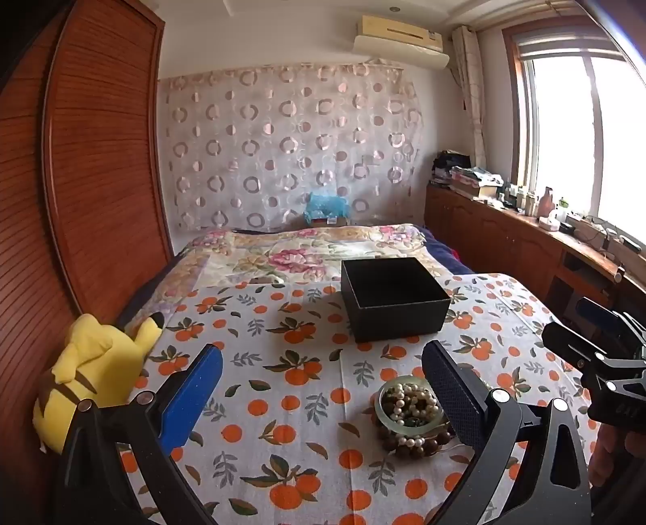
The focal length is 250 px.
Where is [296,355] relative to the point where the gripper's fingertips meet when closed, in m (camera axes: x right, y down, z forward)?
(-0.031, 0.064, 0.161)

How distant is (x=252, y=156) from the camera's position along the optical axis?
184.5 cm

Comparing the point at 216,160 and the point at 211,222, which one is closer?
the point at 216,160

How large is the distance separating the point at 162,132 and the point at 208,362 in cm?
238.8

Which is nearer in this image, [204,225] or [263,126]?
[263,126]

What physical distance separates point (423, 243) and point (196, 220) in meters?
1.87

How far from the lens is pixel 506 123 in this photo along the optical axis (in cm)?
133.0

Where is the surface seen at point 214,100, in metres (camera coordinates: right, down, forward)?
(-0.907, -1.452, 1.554)

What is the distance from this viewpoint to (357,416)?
21.6 cm

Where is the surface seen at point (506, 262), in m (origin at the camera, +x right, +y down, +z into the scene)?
(1.184, -0.080, 1.283)

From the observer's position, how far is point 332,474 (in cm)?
16.2

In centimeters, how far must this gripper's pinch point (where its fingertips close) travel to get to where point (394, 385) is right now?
14.5

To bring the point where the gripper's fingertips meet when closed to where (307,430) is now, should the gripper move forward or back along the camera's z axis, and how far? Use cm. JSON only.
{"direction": "forward", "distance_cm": 7.3}

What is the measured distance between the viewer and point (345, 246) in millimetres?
1343

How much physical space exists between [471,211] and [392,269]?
1.62 metres

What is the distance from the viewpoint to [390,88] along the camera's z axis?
1671 mm

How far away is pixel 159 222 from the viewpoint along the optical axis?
1078 millimetres

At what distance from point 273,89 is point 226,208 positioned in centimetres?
112.0

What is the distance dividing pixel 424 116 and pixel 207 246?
2122 mm

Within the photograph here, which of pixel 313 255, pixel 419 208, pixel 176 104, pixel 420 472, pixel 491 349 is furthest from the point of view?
pixel 419 208

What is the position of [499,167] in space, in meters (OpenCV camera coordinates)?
(1.497, -0.908, 1.565)

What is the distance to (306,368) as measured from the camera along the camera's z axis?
27.4 cm

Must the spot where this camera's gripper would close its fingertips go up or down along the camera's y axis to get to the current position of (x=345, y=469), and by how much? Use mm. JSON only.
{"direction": "down", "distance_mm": 134}

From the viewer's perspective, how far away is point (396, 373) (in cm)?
26.2

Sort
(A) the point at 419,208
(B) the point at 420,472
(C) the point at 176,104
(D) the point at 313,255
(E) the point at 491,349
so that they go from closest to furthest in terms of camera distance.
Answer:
(B) the point at 420,472 < (E) the point at 491,349 < (D) the point at 313,255 < (C) the point at 176,104 < (A) the point at 419,208

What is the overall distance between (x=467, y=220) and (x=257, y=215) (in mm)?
1737

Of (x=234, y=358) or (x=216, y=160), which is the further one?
(x=216, y=160)
